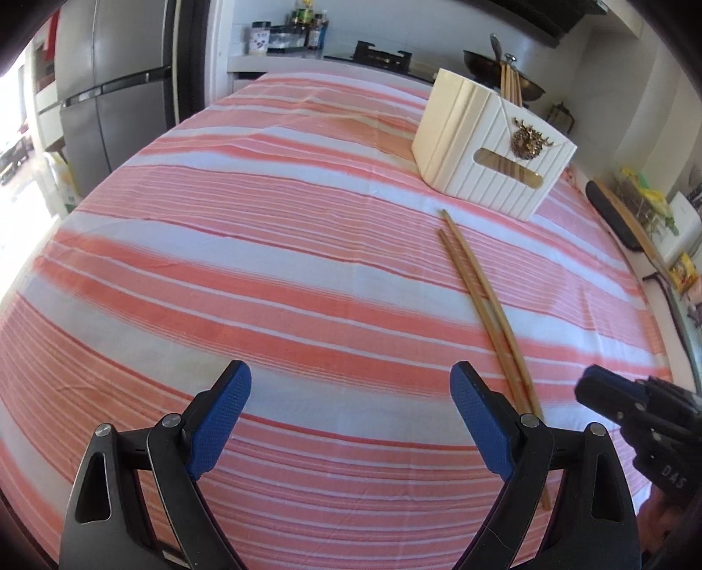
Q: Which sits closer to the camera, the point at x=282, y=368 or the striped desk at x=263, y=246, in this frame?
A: The point at x=282, y=368.
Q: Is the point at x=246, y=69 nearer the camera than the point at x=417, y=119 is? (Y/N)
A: N.
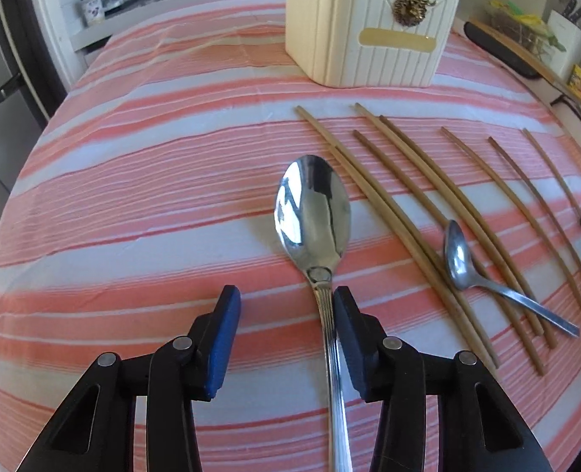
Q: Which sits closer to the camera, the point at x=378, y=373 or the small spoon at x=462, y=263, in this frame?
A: The point at x=378, y=373.
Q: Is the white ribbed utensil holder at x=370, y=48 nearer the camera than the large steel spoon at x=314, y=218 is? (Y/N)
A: N.
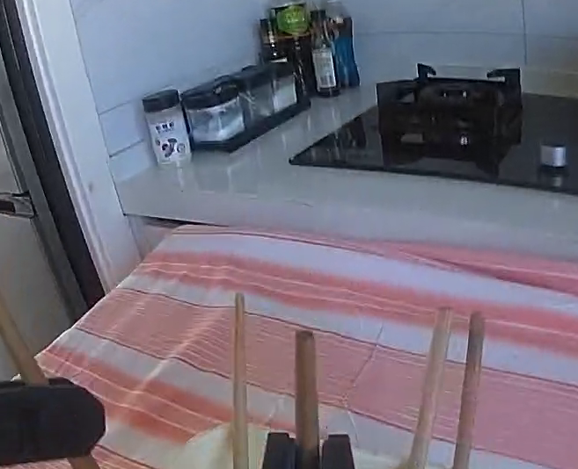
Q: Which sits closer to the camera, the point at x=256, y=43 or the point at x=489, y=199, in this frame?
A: The point at x=489, y=199.
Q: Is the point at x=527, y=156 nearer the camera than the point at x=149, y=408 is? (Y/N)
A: N.
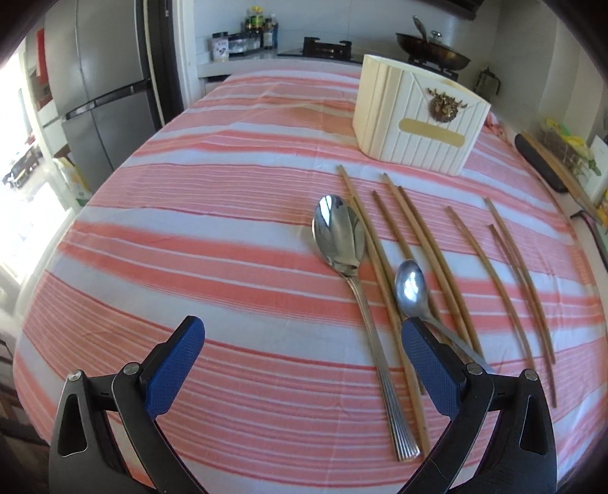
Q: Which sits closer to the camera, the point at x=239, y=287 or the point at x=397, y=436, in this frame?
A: The point at x=397, y=436.
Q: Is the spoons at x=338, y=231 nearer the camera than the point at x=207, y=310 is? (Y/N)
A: N.
